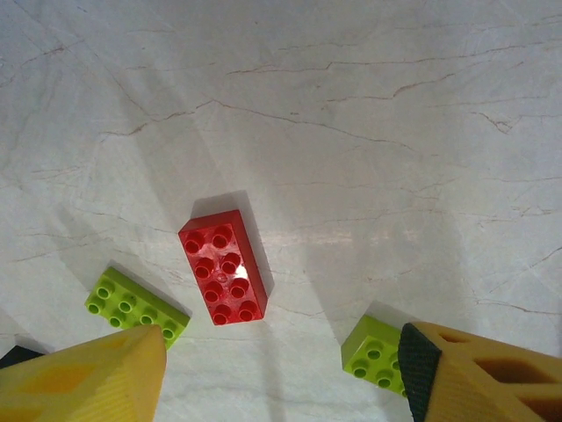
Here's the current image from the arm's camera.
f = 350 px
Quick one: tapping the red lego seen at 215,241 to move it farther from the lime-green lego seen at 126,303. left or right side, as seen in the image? Left.
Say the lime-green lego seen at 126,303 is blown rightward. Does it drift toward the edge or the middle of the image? The middle.
